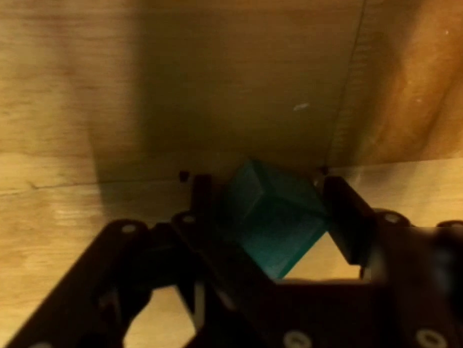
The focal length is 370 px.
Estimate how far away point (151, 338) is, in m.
0.219
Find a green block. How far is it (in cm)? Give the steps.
Pixel: (279, 231)
Opposite edges: (232, 179), (311, 247)
Size in pixels = sqrt((311 - 232)**2 + (247 - 179)**2) = 104 px
Actual size ~ 4.3 cm
Distance from the camera = focal length * actual size / size in pixels = 370 * 4.3 / 104 = 15.3 cm
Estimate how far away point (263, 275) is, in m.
0.089
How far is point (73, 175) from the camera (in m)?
0.150
